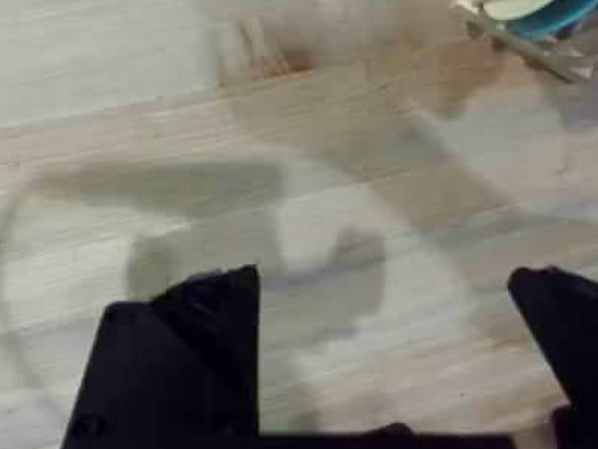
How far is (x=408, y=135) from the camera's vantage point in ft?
1.472

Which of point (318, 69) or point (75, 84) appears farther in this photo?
point (318, 69)

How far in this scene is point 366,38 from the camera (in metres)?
0.438

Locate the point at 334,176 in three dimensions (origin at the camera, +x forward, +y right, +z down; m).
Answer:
(0.435, 0.027, -0.037)

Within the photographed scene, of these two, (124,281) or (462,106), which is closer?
(124,281)

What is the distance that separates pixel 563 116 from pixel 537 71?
1.74 inches

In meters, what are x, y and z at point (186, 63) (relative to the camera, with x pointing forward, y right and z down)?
(0.406, -0.083, -0.118)

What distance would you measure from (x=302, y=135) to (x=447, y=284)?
6.68 inches

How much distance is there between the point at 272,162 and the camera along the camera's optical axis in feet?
1.388

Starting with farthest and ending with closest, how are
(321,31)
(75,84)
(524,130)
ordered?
(524,130), (321,31), (75,84)

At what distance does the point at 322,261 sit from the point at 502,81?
20.8 centimetres

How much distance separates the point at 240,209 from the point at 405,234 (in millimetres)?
134

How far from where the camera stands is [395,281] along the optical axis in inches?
17.73

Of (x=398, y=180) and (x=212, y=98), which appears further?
(x=398, y=180)

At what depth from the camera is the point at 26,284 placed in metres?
0.382

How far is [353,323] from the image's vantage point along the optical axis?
0.443 metres

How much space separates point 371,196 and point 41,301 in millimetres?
259

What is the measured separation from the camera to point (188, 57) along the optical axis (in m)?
0.406

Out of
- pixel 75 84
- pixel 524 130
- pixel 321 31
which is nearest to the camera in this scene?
pixel 75 84

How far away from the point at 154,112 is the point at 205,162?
0.051 meters

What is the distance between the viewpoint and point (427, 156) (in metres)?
0.453

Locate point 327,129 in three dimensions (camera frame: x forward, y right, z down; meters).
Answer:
(0.433, 0.021, -0.073)

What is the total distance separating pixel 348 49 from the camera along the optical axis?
17.11 inches
